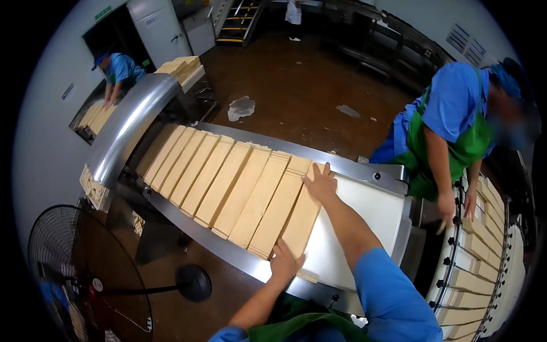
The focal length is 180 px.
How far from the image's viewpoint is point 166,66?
1.191 meters

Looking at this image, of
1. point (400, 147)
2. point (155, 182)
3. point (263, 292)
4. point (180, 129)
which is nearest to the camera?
point (263, 292)

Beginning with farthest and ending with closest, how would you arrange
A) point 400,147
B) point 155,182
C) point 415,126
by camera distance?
point 155,182, point 400,147, point 415,126

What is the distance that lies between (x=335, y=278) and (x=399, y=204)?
1.218 ft

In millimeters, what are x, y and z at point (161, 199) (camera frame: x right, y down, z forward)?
(-568, 100, 700)

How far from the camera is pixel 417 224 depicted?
1334 mm

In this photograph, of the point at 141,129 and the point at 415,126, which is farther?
the point at 141,129

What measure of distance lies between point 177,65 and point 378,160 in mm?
1823

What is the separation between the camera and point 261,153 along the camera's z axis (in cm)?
69.1

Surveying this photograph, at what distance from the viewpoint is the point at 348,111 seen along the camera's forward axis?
6.804ft

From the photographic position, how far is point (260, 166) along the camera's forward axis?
66.4cm

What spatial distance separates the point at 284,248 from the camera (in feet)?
1.699

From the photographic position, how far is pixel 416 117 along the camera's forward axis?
1.730ft

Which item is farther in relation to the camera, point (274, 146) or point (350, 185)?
point (274, 146)

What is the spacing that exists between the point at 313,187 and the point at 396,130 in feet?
1.696

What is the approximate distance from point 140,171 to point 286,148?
0.867 meters

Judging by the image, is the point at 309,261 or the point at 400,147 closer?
the point at 309,261

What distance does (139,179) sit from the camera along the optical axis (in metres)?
0.795

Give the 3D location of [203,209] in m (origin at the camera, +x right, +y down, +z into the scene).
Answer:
(-0.295, 0.120, 0.630)

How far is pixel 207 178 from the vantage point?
68.3cm

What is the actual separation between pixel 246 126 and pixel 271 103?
0.639 metres

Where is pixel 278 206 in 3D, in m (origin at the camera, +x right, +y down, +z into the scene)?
(-0.004, 0.096, 0.591)

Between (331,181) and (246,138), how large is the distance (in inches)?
17.80
